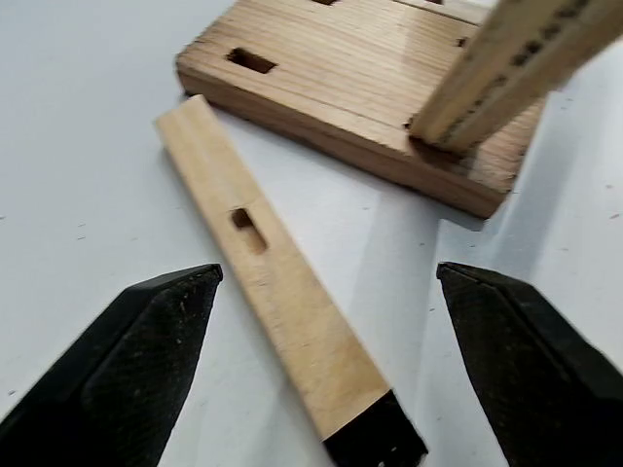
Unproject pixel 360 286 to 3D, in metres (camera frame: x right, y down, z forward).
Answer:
(0.023, 0.019, 0.160)

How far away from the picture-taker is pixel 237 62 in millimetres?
199

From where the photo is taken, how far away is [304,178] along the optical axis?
0.185m

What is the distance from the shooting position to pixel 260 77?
0.599 feet

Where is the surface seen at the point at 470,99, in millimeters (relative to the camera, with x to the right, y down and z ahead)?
(66, -66, 129)

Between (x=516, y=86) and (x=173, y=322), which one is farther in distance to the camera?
(x=516, y=86)

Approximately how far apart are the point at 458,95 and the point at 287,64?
11.2 centimetres

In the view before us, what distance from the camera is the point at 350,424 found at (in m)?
0.113

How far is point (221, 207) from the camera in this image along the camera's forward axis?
0.157 metres

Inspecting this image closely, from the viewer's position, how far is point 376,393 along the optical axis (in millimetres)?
117

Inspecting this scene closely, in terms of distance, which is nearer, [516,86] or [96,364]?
[96,364]

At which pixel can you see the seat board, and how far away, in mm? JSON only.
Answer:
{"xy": [341, 79], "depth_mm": 186}

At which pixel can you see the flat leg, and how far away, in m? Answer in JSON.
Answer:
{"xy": [282, 301], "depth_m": 0.136}

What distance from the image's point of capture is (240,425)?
132 mm

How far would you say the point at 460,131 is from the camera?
0.146 m

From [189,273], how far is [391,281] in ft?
0.359

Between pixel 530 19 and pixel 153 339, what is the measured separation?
139mm

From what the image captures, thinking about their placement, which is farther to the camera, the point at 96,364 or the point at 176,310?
the point at 176,310
